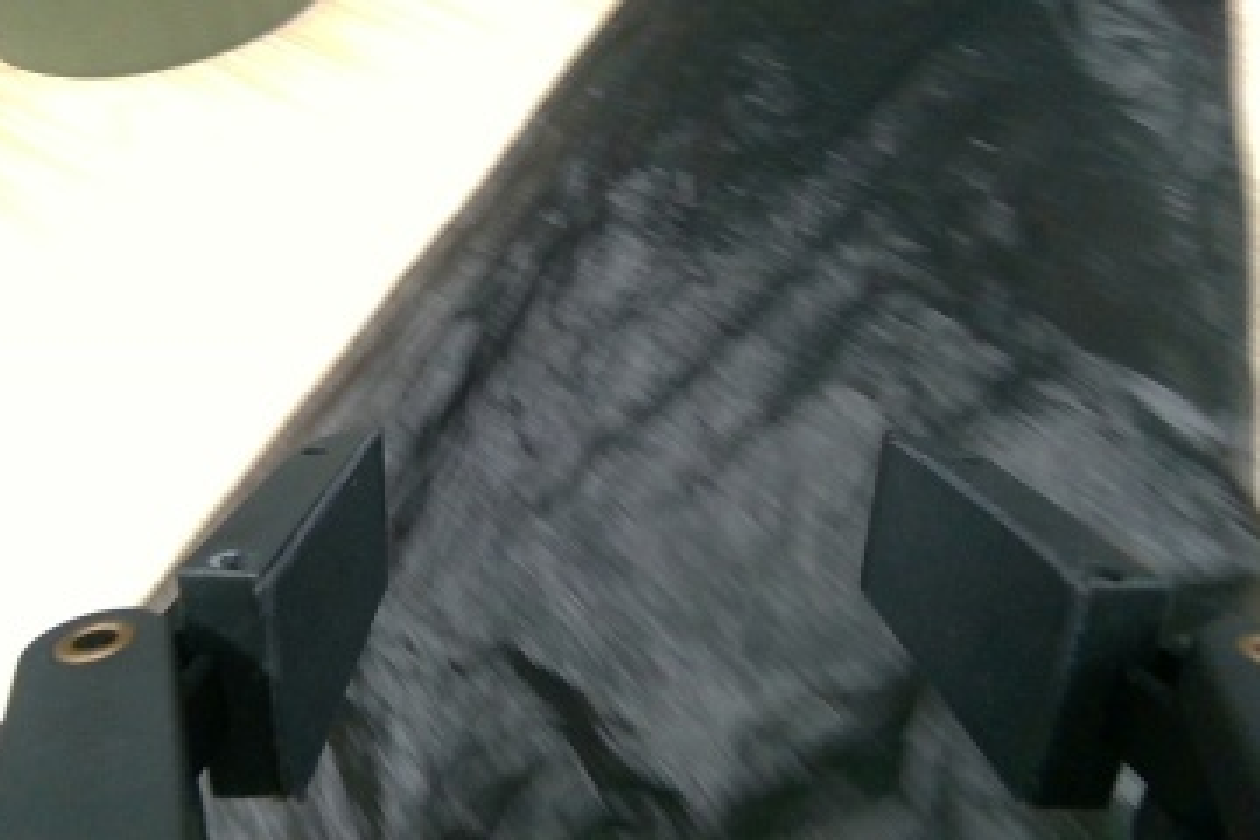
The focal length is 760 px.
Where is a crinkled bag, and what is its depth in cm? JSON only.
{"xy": [792, 316], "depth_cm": 21.5}
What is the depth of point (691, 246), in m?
0.23
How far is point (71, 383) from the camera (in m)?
0.21
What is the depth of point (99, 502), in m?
0.19
